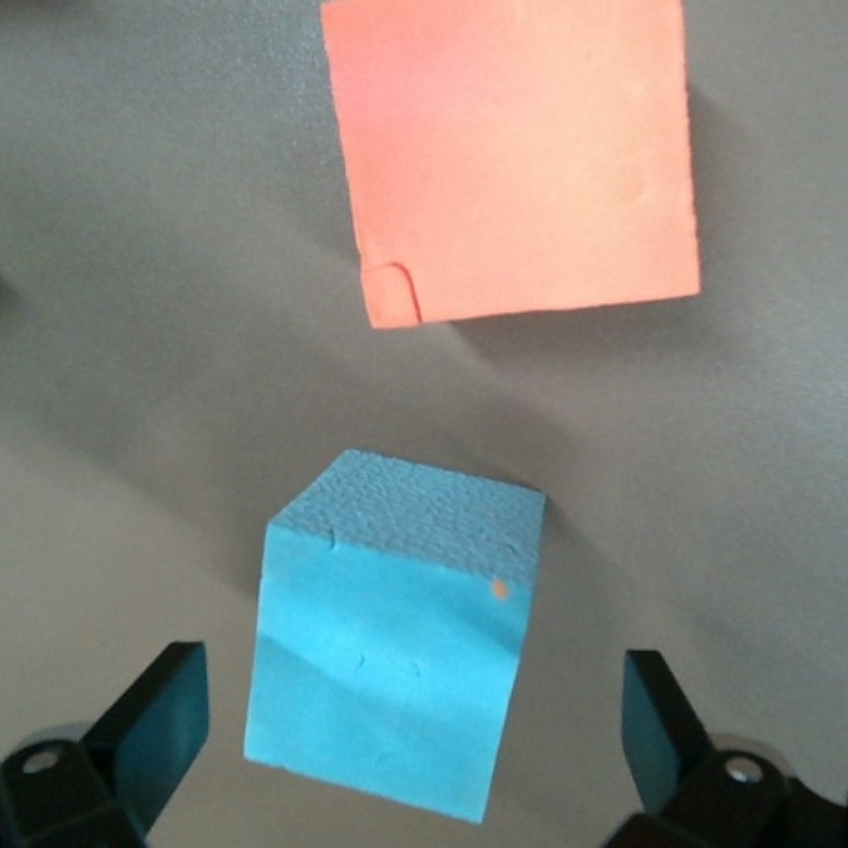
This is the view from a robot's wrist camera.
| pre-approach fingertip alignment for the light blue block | Left by 5 millimetres; up by 11 millimetres. |
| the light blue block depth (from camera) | 152 millimetres. |
